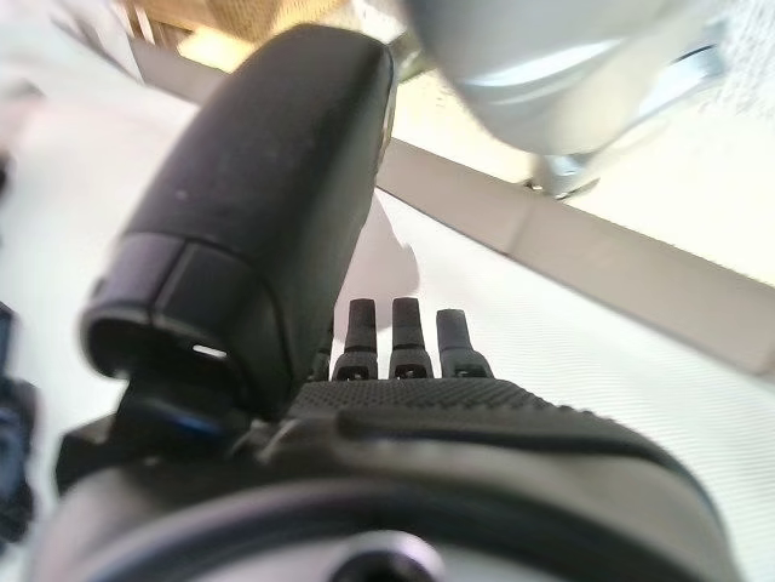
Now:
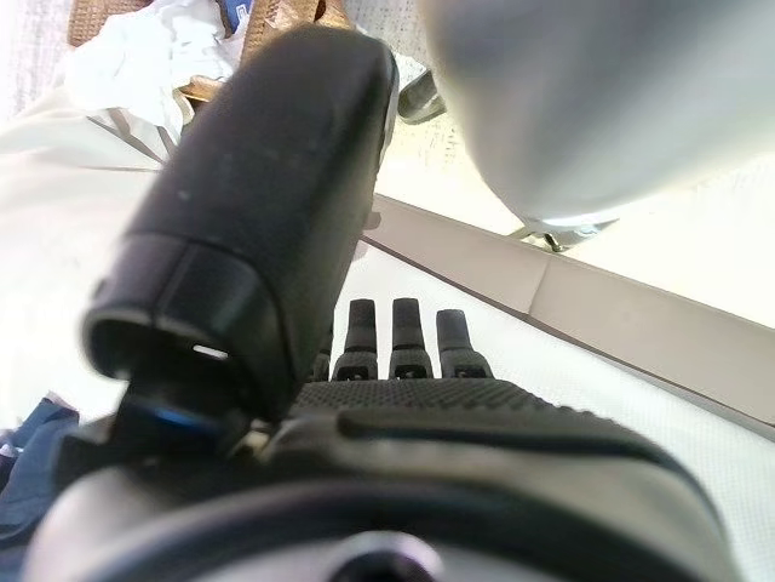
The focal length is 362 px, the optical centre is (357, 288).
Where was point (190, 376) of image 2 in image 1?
on the gripper
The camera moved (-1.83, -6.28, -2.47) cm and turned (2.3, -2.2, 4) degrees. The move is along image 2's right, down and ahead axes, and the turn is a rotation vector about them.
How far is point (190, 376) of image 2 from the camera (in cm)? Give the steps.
Same point in image 1: it moves with the camera, so can't triangulate
Depth ≈ 5.3 cm
